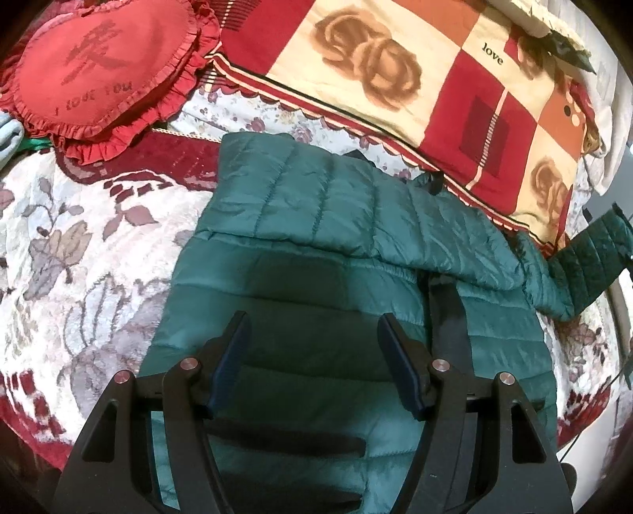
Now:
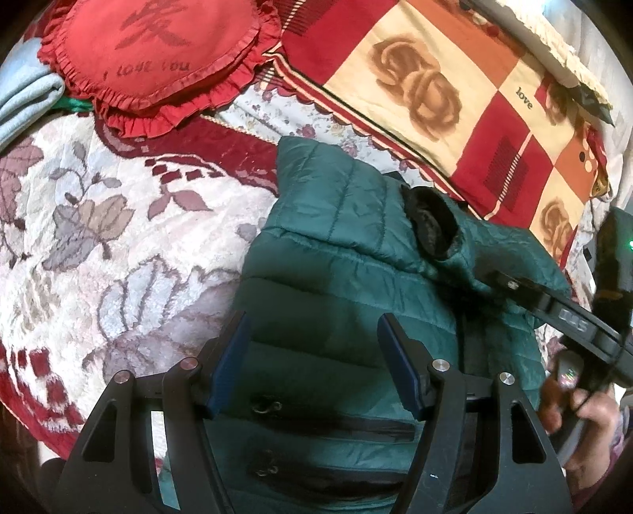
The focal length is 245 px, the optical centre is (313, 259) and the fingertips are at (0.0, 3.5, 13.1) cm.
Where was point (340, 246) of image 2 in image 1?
[273, 240]
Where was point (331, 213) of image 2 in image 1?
[258, 207]
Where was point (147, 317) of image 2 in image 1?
[100, 332]
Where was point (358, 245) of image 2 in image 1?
[289, 237]
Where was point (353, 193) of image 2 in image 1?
[287, 181]
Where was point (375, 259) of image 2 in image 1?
[315, 248]
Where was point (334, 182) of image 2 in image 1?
[265, 173]
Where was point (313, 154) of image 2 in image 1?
[246, 147]
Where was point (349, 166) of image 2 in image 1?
[287, 153]
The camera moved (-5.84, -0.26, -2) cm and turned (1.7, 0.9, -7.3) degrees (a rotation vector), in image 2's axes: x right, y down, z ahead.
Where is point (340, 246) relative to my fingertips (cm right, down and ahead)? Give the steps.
In image 1: (273, 240)
Lens distortion: small
Corrected for the turn = (273, 240) rotated by (-1.7, -0.9, 7.3) degrees = (271, 242)
Parallax in x = 271 − 340 = -69 px
Pixels from centre = 271 − 313 = -42 px
Depth = (focal length × move right − pixels from centre × move ahead) / parallax = (245 × (-5.84) − (-42) × (-2)) / (-69) = (-1430.8 − 84) / (-69) = -1514.8 / (-69) = 22.0 cm
Right of the camera = (x − centre x) × depth / focal length = (340 − 313) × 22.0 / 245 = 2.4 cm
Down from the camera = (y − centre y) × depth / focal length = (246 − 259) × 22.0 / 245 = -1.2 cm
Offset = (right, down, depth) − fingertips = (2.4, -1.2, 22.0) − (0.0, 3.5, 13.1) = (2.4, -4.7, 8.9) cm
Would the fingertips close on that exact spot? no
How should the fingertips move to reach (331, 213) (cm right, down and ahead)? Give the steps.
In image 1: (258, 207)
Lens distortion: small
Corrected for the turn = (258, 207) rotated by (-1.7, -0.9, 7.3) degrees = (261, 208)
Parallax in x = 261 − 331 = -70 px
Pixels from centre = 261 − 313 = -52 px
Depth = (focal length × move right − pixels from centre × move ahead) / parallax = (245 × (-5.84) − (-52) × (-2)) / (-70) = (-1430.8 − 104) / (-70) = -1534.8 / (-70) = 21.9 cm
Right of the camera = (x − centre x) × depth / focal length = (331 − 313) × 21.9 / 245 = 1.6 cm
Down from the camera = (y − centre y) × depth / focal length = (213 − 259) × 21.9 / 245 = -4.1 cm
Offset = (right, down, depth) − fingertips = (1.6, -4.1, 21.9) − (0.0, 3.5, 13.1) = (1.6, -7.6, 8.8) cm
Would the fingertips close on that exact spot? no
